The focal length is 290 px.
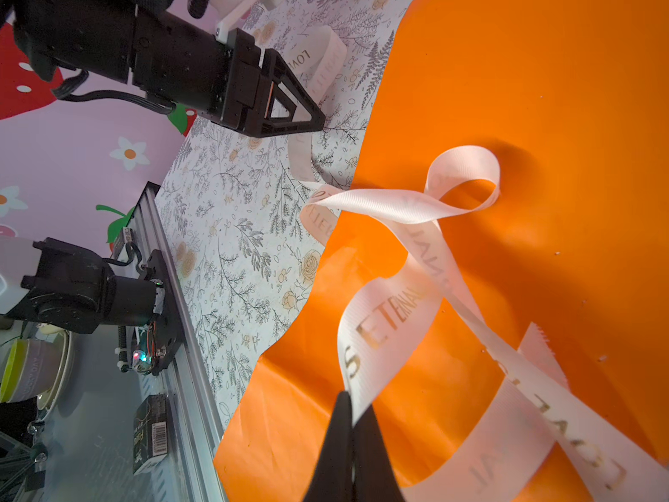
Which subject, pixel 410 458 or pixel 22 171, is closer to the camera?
pixel 410 458

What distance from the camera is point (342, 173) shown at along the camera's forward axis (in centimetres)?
27.3

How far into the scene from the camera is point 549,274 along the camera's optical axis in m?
0.126

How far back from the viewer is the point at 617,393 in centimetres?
10.1

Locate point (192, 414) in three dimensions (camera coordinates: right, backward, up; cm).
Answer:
(-15.9, -34.0, -17.2)

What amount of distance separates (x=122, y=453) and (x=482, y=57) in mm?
586

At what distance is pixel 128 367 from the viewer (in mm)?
451

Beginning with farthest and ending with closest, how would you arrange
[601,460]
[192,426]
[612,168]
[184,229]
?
[184,229]
[192,426]
[612,168]
[601,460]

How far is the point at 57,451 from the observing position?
1.959 feet

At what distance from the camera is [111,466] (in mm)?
434

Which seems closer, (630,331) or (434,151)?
(630,331)

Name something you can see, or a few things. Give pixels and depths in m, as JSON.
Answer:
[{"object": "cream ribbon", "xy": [392, 205], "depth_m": 0.152}]

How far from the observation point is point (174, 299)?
43.3 centimetres

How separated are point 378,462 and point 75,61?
0.913ft

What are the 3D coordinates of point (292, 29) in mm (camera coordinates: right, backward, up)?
(-58, -404, 293)

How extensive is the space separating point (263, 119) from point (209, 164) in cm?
26.9

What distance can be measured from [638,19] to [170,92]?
28.3cm

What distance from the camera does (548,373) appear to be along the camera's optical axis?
0.113 meters
